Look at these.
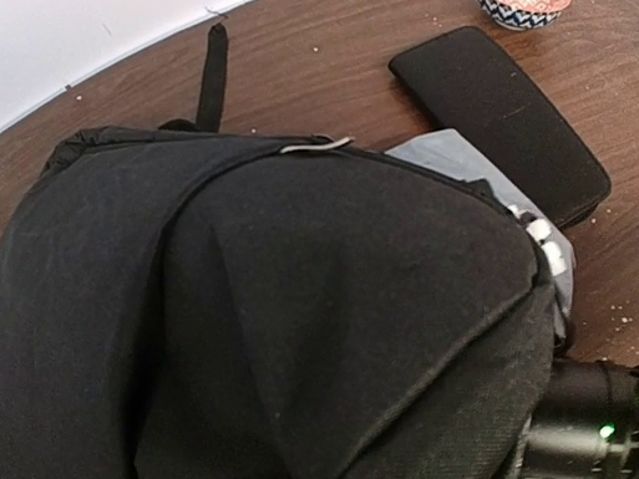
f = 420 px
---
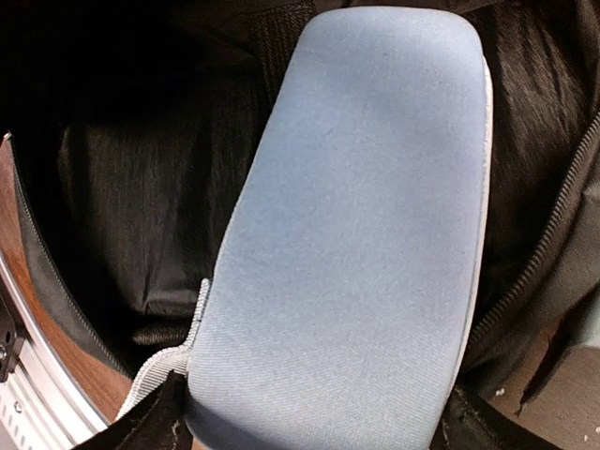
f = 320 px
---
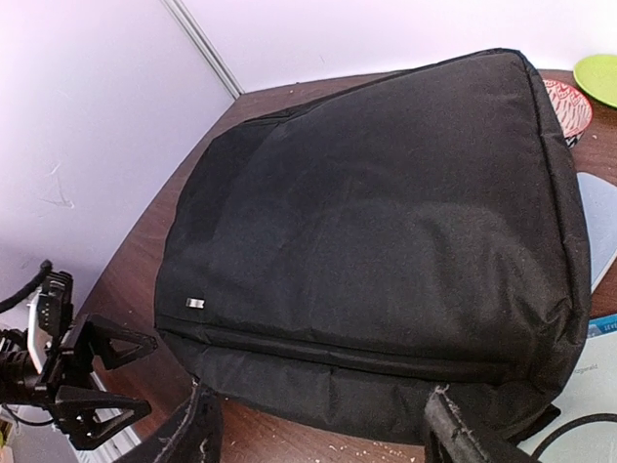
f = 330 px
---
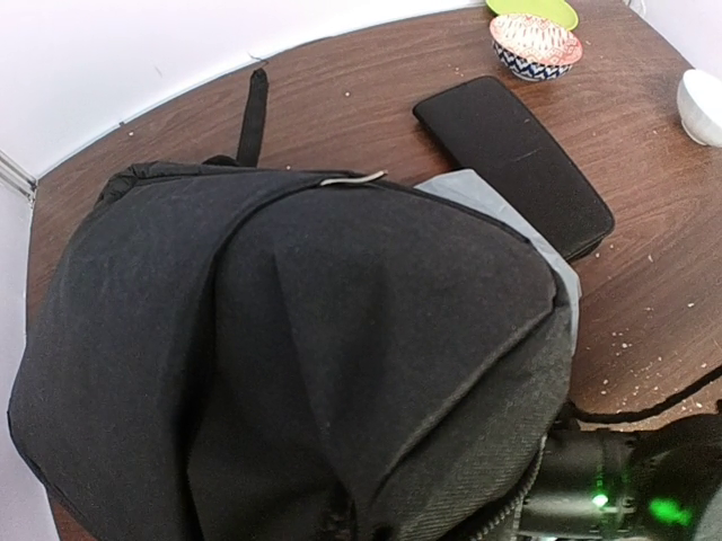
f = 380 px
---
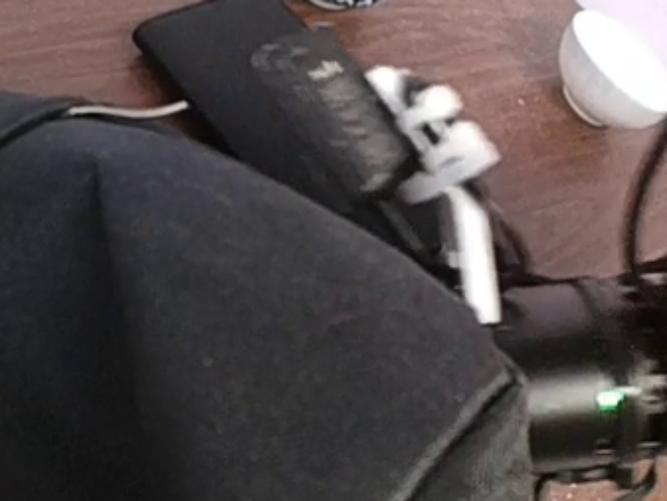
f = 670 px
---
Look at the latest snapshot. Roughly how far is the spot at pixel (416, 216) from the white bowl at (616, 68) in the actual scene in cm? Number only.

47.6

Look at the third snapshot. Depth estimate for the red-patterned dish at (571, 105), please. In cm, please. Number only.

27.7

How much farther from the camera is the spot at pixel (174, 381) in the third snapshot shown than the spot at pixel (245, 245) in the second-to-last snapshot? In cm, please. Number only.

16.0

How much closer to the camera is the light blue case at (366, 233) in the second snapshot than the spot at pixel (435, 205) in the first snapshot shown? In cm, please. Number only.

7.1

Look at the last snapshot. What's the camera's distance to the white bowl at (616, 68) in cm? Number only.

56.2

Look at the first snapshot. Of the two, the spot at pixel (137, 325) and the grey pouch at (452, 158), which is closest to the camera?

spot at pixel (137, 325)

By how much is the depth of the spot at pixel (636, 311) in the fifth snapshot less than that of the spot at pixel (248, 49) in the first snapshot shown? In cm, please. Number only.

27.0

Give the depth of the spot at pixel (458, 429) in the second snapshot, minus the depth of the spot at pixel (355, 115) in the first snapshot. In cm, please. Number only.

-31.9

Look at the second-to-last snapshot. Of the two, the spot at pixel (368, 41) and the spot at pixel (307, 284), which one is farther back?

spot at pixel (368, 41)

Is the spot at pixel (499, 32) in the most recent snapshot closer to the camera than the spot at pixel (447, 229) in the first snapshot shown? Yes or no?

No

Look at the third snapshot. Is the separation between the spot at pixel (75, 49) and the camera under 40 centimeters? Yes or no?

No

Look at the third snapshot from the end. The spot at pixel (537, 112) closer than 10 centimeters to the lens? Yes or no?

No

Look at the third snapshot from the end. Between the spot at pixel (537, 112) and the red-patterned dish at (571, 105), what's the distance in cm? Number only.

17.2

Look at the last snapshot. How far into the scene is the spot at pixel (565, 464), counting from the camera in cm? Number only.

17.3

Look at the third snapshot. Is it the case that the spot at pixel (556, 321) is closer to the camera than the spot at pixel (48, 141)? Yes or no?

Yes

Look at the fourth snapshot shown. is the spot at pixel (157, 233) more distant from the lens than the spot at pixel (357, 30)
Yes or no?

No

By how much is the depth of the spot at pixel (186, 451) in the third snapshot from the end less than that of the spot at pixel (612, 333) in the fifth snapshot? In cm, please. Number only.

10.4

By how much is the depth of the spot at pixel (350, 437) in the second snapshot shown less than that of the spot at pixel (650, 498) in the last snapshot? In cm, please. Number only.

32.4

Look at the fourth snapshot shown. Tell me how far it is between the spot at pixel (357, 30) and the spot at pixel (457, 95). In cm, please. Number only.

22.4

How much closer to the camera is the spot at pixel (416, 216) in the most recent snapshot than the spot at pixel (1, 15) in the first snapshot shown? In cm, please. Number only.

18.5

